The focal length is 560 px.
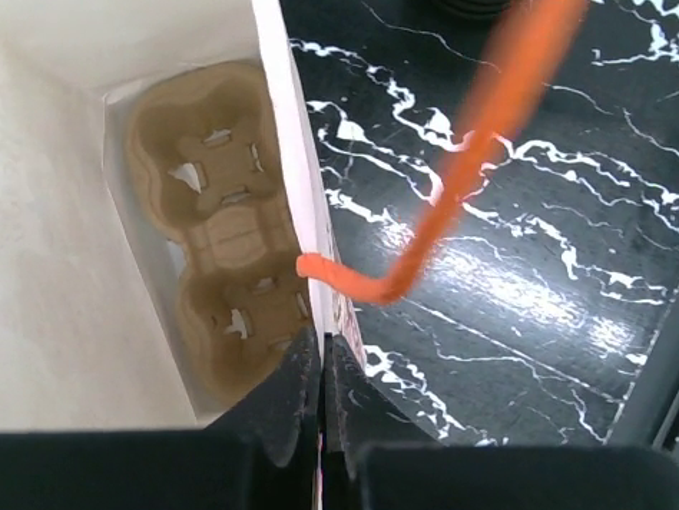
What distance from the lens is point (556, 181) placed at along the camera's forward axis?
0.391 m

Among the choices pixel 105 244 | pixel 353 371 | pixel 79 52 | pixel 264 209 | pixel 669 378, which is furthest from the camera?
pixel 669 378

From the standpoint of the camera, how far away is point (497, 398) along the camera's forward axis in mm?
389

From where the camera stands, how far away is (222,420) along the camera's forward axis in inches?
3.41

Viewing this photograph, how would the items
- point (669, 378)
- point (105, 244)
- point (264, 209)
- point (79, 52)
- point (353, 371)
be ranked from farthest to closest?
point (669, 378) → point (264, 209) → point (105, 244) → point (79, 52) → point (353, 371)

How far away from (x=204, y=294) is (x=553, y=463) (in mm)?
338

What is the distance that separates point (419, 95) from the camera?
39.3 centimetres

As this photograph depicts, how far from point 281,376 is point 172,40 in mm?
255

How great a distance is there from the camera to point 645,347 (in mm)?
388

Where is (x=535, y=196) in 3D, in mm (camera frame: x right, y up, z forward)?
(136, 40, 391)

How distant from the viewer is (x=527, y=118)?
0.392m

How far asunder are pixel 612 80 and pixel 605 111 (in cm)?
2.2

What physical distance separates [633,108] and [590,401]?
207mm

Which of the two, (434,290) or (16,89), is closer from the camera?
(16,89)

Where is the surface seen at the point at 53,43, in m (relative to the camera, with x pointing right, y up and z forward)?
(-0.137, 0.101, 0.267)

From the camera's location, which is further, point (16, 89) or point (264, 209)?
point (264, 209)

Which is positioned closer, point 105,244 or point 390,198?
point 105,244

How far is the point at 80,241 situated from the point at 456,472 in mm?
282

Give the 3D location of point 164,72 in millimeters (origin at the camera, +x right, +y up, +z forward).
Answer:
(-107, 111, 341)

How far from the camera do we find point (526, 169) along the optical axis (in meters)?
0.391

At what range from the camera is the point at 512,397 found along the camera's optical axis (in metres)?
0.389

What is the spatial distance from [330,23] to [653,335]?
0.315 m

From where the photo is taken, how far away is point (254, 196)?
1.214 feet
